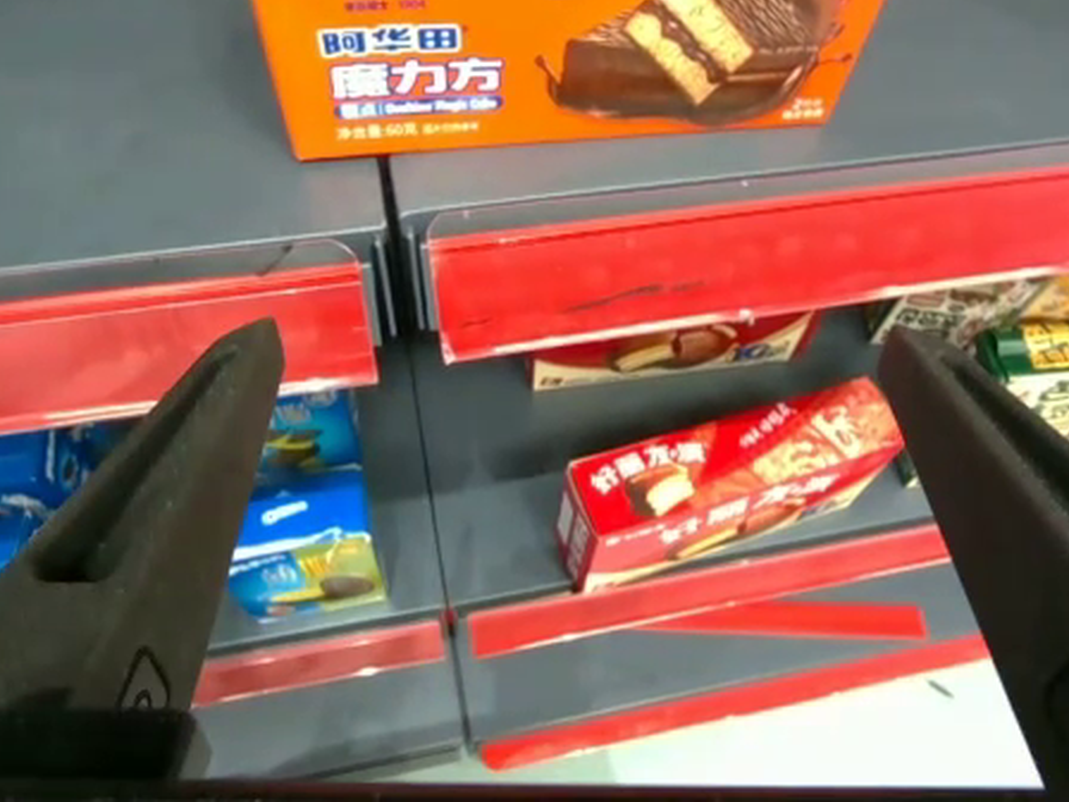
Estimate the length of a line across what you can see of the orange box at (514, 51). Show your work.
Real size ~ 18.5 cm
Opposite edges: (266, 51), (860, 51)
Size in pixels = 860 - 266 = 594 px
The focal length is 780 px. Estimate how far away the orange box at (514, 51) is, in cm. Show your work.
Depth = focal length * real size / size in pixels = 780 * 18.5 / 594 = 24.3 cm
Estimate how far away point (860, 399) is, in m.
0.567
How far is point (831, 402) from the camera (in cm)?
56.6
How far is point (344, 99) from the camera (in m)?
0.240
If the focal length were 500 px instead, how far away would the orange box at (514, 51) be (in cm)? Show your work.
Depth = focal length * real size / size in pixels = 500 * 18.5 / 594 = 15.6 cm
